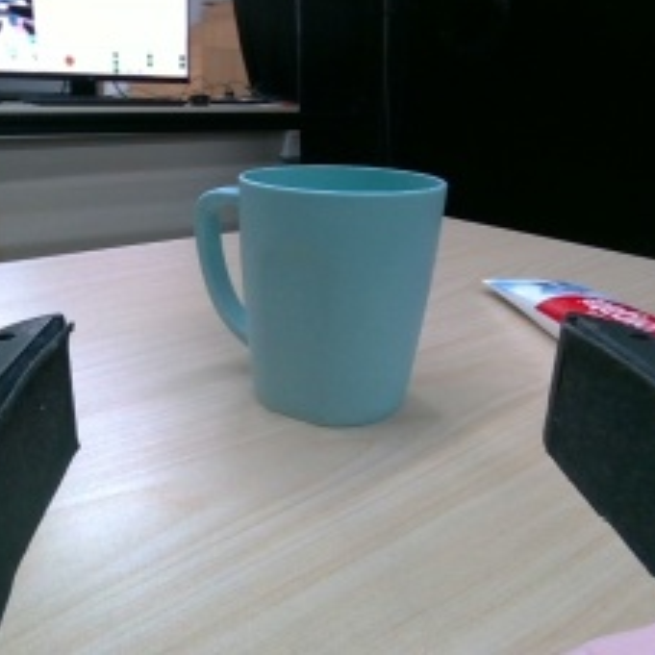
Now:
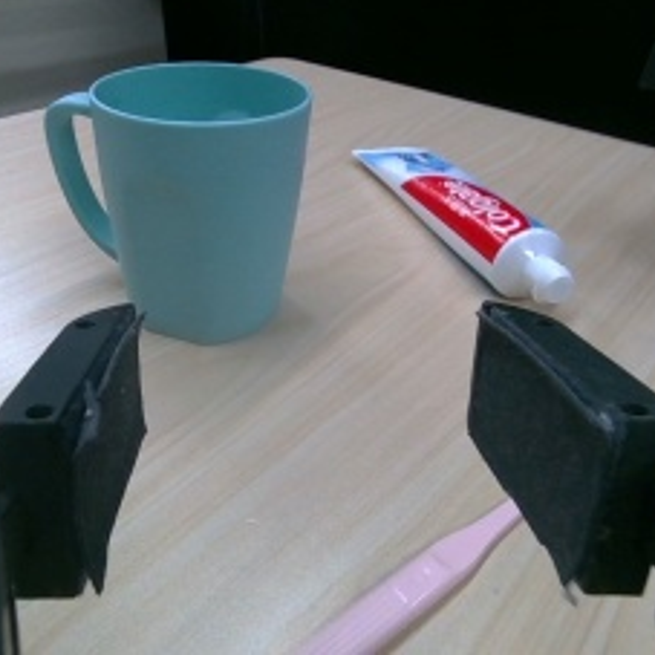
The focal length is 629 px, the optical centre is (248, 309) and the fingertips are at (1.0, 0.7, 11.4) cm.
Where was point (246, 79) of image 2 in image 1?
[382, 174]
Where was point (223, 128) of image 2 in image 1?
[360, 198]
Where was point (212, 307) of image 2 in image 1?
[333, 385]
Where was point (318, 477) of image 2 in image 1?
[445, 559]
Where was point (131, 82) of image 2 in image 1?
[275, 173]
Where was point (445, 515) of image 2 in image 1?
[601, 618]
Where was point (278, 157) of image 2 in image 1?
[413, 232]
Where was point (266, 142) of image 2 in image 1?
[402, 216]
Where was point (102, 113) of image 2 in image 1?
[247, 189]
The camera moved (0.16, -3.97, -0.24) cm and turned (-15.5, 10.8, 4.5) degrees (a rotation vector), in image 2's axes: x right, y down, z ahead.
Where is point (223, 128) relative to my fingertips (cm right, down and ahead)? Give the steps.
Match in image 1: (360, 198)
Lens distortion: small
Without the rotation = (360, 198) rotated by (15.5, -10.8, -4.5) degrees = (228, 7)
Shift in y = 7 − 128 = -121 px
Pixels from centre = 7 − 309 = -302 px
Depth = (focal length × move down − pixels from centre × move ahead) / shift = (629 × (-3.97) − (-302) × (-0.24)) / (-121) = (-2497.13 − 72.48) / (-121) = -2569.61 / (-121) = 21.2 cm
Right of the camera = (x − centre x) × depth / focal length = (223 − 248) × 21.2 / 629 = -0.8 cm
Down from the camera = (y − centre y) × depth / focal length = (128 − 309) × 21.2 / 629 = -6.1 cm
From the fingertips = (right, down, depth) − fingertips = (-0.8, -6.1, 21.2) − (1.0, 0.7, 11.4) = (-1.8, -6.8, 9.8) cm
Would closing now pinch that exact spot? no
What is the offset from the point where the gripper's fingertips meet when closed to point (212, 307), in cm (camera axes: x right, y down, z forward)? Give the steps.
Match in image 1: (333, 385)
Lens distortion: small
Without the rotation = (333, 385) rotated by (15.5, -10.8, -4.5) degrees = (212, 211)
Shift in y = 211 − 307 = -96 px
Pixels from centre = 211 − 309 = -98 px
Depth = (focal length × move down − pixels from centre × move ahead) / shift = (629 × (-3.97) − (-98) × (-0.24)) / (-96) = (-2497.13 − 23.52) / (-96) = -2520.65 / (-96) = 26.3 cm
Right of the camera = (x − centre x) × depth / focal length = (212 − 248) × 26.3 / 629 = -1.5 cm
Down from the camera = (y − centre y) × depth / focal length = (307 − 309) × 26.3 / 629 = -0.1 cm
From the fingertips = (right, down, depth) − fingertips = (-1.5, -0.1, 26.3) − (1.0, 0.7, 11.4) = (-2.5, -0.8, 14.9) cm
Would closing now pinch that exact spot? no
